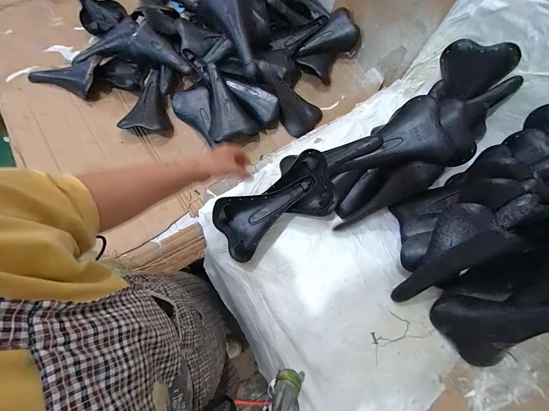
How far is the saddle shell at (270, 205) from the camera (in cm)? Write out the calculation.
Endpoints: (215, 227), (327, 164)
True size: about 30.1 cm
Apparent size = sqrt((327 - 215)^2 + (227 - 164)^2) = 129 px
Focal length: about 250 px
Distance = focal length * true size / apparent size = 250 * 30.1 / 129 = 58.3 cm
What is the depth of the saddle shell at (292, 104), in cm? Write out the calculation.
Endpoints: (256, 61), (321, 120)
True size: about 27.7 cm
Apparent size = sqrt((321 - 256)^2 + (120 - 61)^2) = 88 px
Distance = focal length * true size / apparent size = 250 * 27.7 / 88 = 78.7 cm
